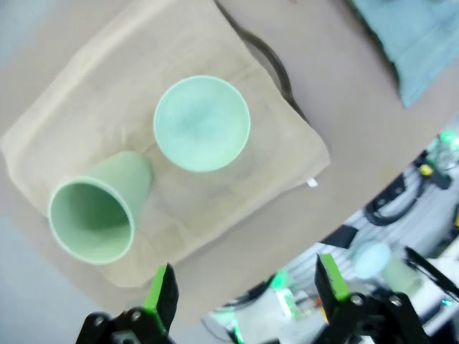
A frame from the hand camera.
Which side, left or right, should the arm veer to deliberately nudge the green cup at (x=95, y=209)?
left
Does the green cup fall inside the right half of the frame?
no
